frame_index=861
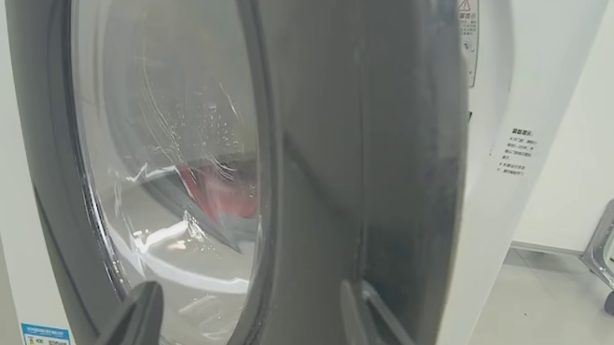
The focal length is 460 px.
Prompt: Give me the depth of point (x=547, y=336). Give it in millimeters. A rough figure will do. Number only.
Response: 919

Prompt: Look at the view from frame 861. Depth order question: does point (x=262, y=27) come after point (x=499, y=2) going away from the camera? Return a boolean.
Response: false

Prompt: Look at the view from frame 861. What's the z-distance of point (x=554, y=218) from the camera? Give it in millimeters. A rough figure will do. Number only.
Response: 1124

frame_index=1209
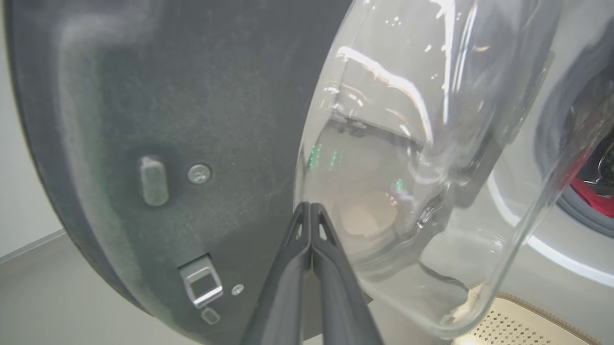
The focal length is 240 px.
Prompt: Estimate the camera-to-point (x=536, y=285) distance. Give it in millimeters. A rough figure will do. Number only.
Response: 383

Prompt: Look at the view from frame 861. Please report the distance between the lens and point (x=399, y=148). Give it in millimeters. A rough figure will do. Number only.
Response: 116

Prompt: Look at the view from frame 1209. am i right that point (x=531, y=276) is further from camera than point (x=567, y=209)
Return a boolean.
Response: true

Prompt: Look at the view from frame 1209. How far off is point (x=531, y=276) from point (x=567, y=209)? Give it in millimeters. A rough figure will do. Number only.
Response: 141

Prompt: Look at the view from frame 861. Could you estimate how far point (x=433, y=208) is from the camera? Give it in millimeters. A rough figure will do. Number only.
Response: 116

